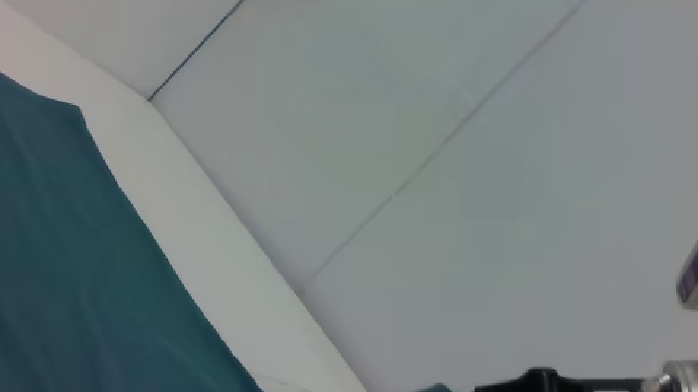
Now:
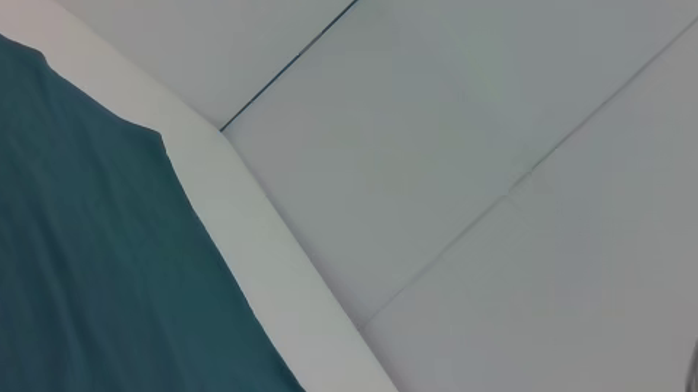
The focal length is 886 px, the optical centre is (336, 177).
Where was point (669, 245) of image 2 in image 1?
[593, 194]
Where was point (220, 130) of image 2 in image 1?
[148, 99]
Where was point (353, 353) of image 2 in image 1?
[291, 317]
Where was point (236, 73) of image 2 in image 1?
[161, 41]
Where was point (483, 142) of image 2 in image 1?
[411, 100]
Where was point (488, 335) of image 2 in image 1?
[424, 291]
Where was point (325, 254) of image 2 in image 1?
[261, 220]
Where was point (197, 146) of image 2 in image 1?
[123, 118]
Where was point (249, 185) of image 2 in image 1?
[180, 155]
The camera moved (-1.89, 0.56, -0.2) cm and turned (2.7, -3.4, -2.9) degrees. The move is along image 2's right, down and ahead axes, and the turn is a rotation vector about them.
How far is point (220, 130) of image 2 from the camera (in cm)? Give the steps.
Match in image 1: (148, 99)
Lens distortion: small
Without the rotation = (148, 99) rotated by (-2.7, 3.4, 2.9) degrees = (206, 134)
Shift in x = 206 − 220 = -14 px
Pixels from centre = 206 − 336 = -130 px
Depth = (focal length × move right − pixels from centre × move ahead) / shift = (886 × (-1.89) − (-130) × (-0.2)) / (-14) = (-1674.54 − 26) / (-14) = -1700.54 / (-14) = 121.5 cm
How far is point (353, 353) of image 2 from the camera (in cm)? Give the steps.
Match in image 1: (291, 317)
Lens distortion: small
Without the rotation = (291, 317) rotated by (-2.7, 3.4, 2.9) degrees = (335, 359)
Shift in x = 335 − 353 = -18 px
Pixels from centre = 335 − 336 = -1 px
Depth = (focal length × move right − pixels from centre × move ahead) / shift = (886 × (-1.89) − (-1) × (-0.2)) / (-18) = (-1674.54 − 0.2) / (-18) = -1674.74 / (-18) = 93.0 cm
